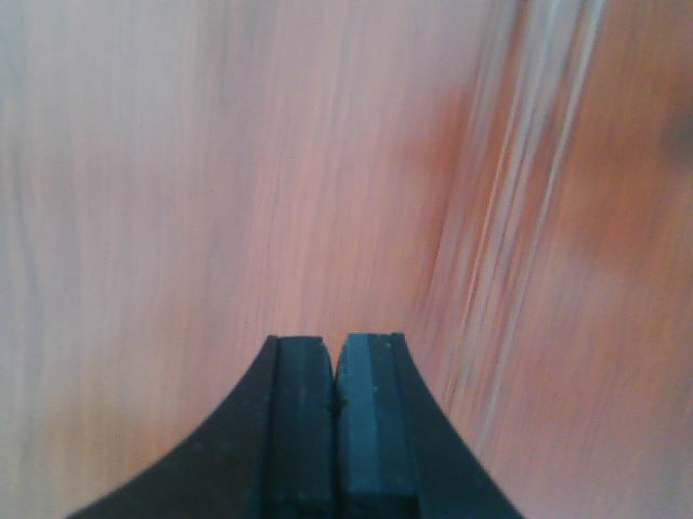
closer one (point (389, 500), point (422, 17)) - point (389, 500)
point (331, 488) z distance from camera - 7.0cm
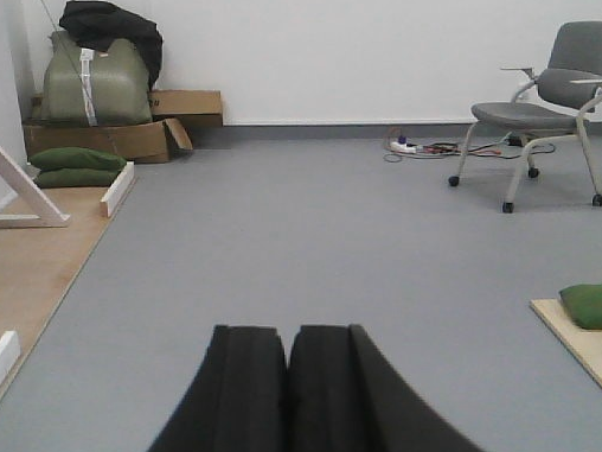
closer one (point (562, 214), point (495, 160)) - point (562, 214)
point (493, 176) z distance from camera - 331.8cm
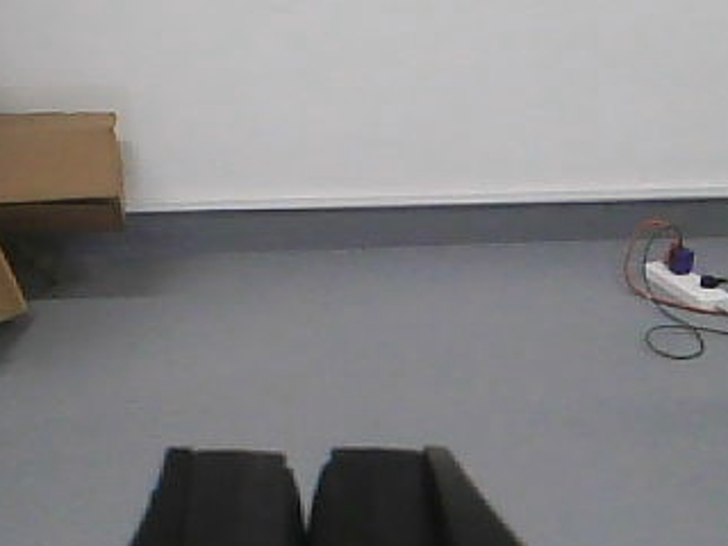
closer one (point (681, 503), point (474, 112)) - point (681, 503)
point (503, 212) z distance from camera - 262.3cm
